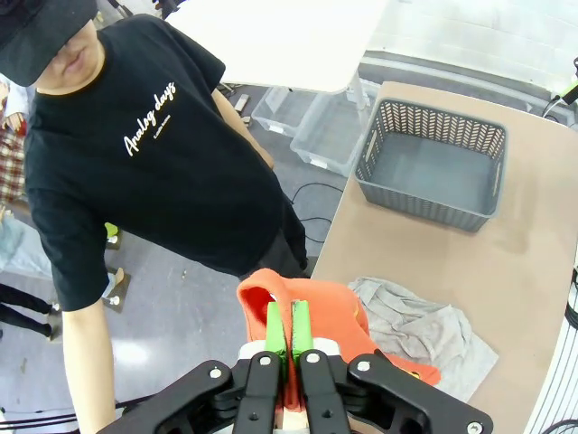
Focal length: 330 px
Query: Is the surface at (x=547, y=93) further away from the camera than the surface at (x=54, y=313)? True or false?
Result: False.
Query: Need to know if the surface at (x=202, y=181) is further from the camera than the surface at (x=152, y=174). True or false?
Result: True.
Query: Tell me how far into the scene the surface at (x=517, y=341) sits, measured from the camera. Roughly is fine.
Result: ~53 cm.
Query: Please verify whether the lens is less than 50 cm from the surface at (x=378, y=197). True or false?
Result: False.
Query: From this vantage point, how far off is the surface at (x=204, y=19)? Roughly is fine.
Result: ~132 cm.
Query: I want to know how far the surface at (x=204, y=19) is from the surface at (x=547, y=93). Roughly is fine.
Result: ~214 cm.
